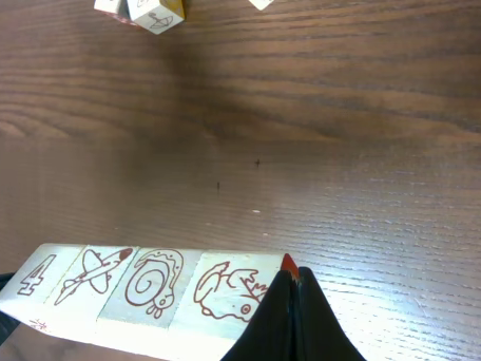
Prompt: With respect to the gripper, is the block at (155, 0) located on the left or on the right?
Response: Left, no doubt.

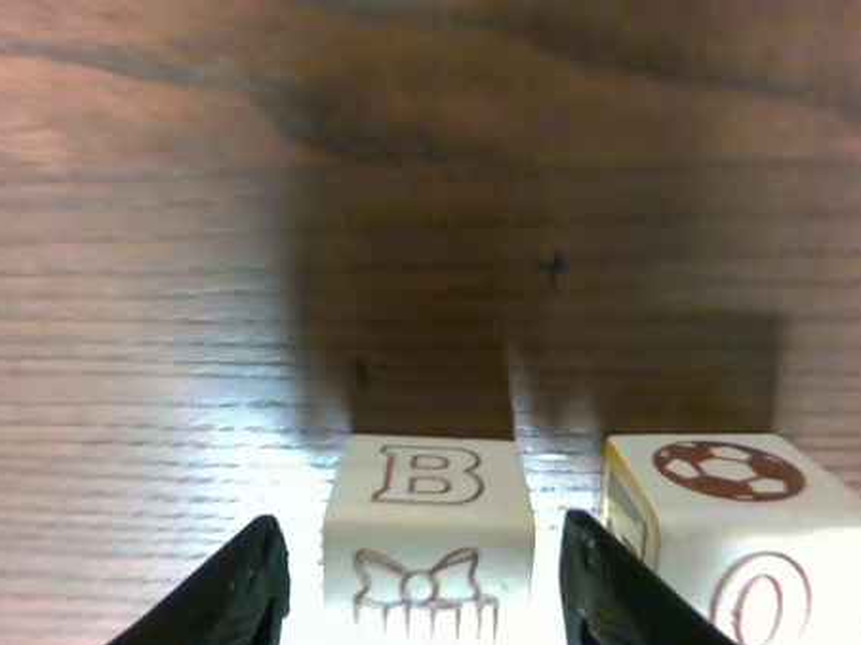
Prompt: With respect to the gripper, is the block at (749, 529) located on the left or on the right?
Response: Right, no doubt.

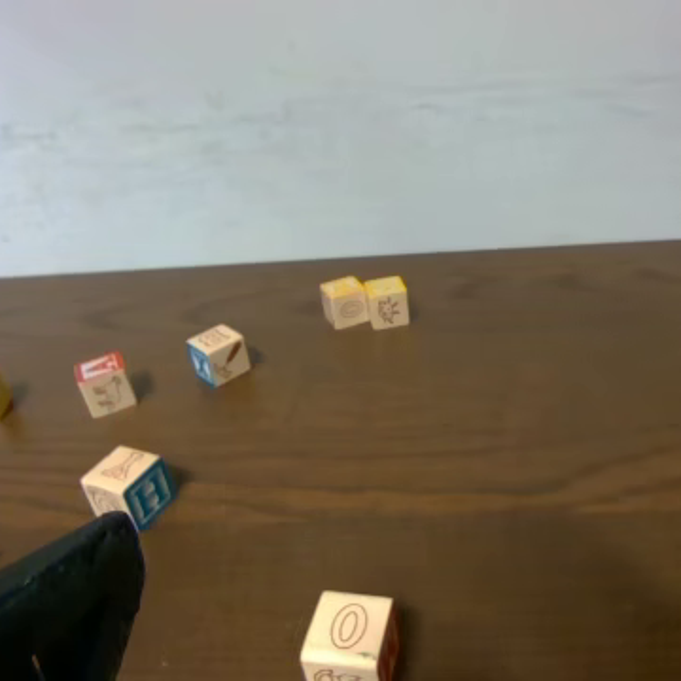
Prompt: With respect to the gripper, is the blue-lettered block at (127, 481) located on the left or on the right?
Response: Left, no doubt.

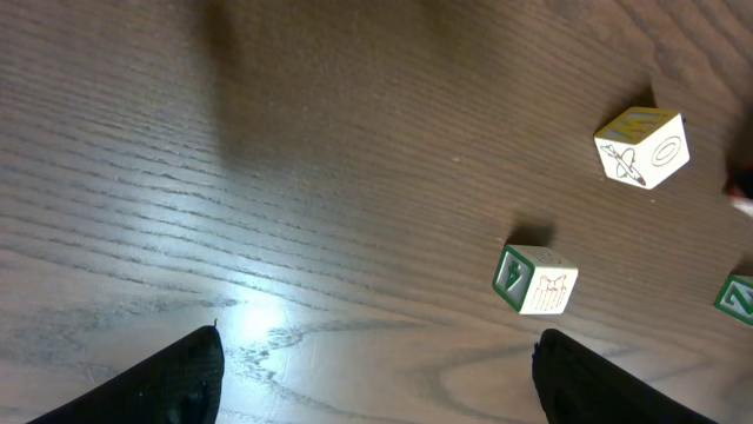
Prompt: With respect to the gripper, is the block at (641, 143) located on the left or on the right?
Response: Right, no doubt.

